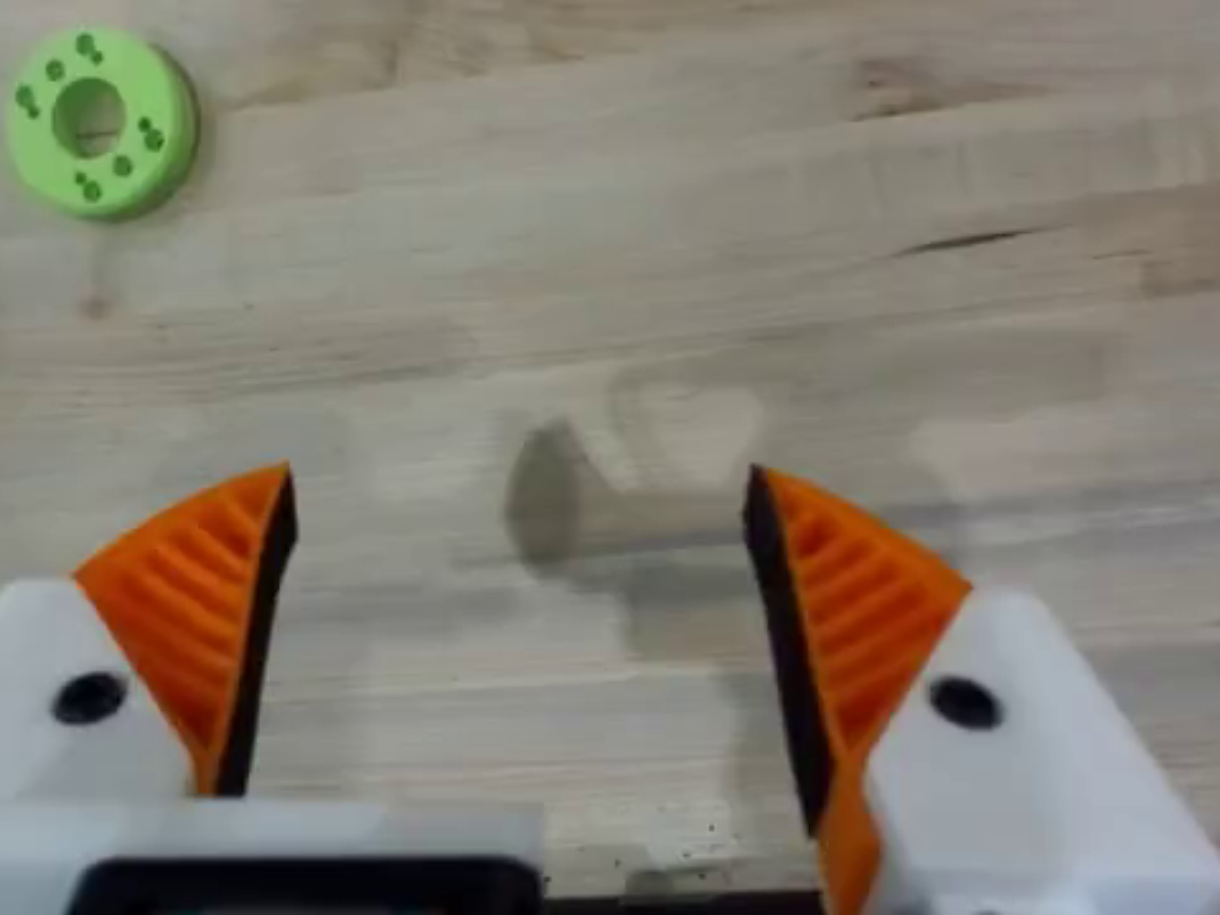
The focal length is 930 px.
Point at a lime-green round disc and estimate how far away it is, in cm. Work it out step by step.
Pixel: (110, 186)
Edge pixels: (8, 123), (196, 123)
Apparent size = 196 - 8 = 188 px
Actual size ~ 9.2 cm
Depth = focal length * actual size / apparent size = 930 * 9.2 / 188 = 45.5 cm
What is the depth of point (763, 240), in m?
0.416
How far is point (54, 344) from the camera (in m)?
0.462
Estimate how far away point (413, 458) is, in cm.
43.8
